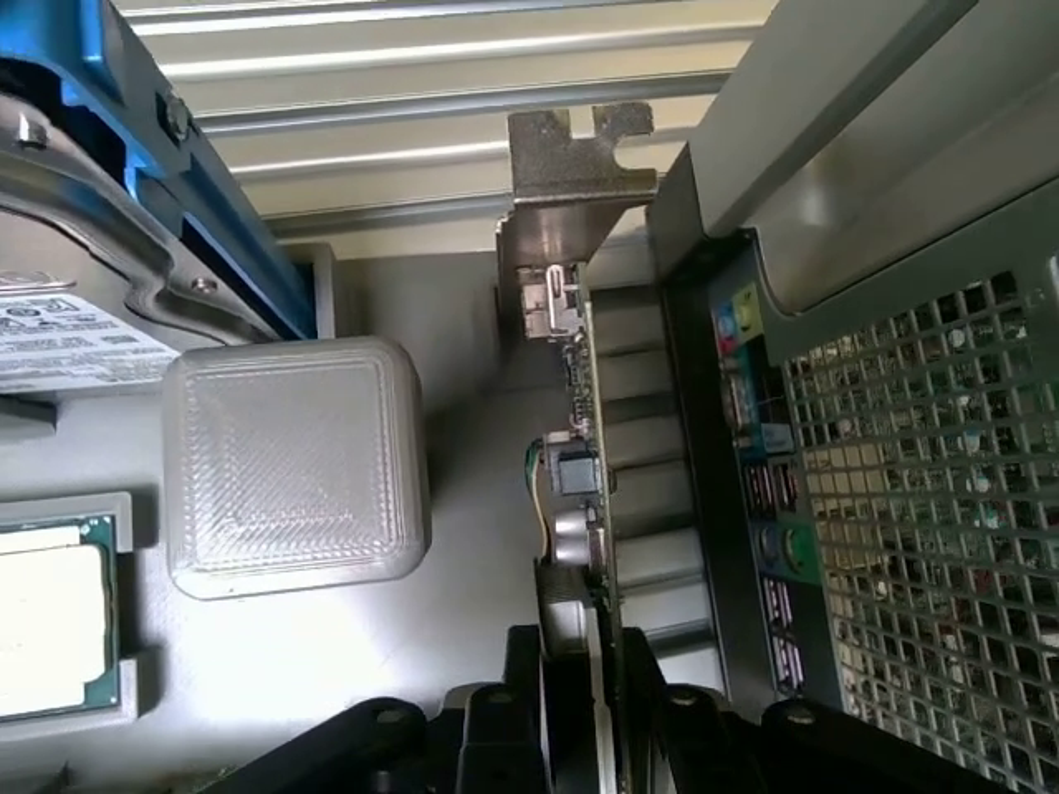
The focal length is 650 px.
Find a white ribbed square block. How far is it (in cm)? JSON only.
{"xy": [298, 465], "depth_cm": 7.5}
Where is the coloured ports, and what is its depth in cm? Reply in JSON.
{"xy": [753, 482], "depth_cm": 20.3}
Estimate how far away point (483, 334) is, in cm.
22.2
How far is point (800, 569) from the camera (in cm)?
18.2
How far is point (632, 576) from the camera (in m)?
0.219
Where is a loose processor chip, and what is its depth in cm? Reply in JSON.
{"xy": [52, 612], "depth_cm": 18.3}
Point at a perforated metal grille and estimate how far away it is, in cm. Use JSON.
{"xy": [927, 545], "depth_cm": 13.2}
